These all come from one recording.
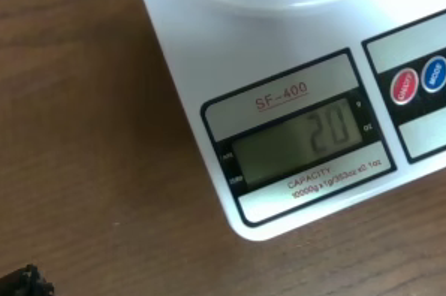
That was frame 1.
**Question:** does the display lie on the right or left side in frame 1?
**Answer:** right

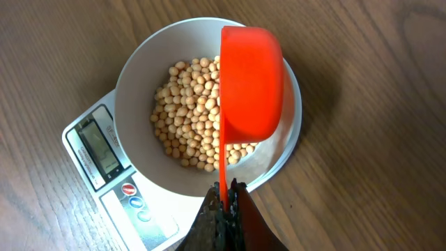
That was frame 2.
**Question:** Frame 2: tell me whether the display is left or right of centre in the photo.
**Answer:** left

